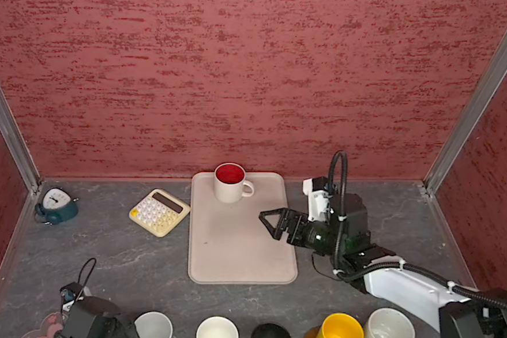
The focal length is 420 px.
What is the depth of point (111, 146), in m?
1.179
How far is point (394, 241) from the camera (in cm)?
110.9
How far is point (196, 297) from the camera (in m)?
0.999
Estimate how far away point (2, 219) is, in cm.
111.4
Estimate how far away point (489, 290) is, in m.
0.518
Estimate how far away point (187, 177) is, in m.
1.265
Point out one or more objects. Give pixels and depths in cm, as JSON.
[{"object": "teal kitchen timer", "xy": [57, 207], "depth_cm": 112.2}, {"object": "yellow calculator", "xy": [159, 211], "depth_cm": 113.9}]
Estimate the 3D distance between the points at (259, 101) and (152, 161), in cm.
36.6
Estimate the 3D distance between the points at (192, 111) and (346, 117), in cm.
40.2
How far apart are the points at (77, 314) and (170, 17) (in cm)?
65.1
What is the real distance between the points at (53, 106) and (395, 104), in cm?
87.7
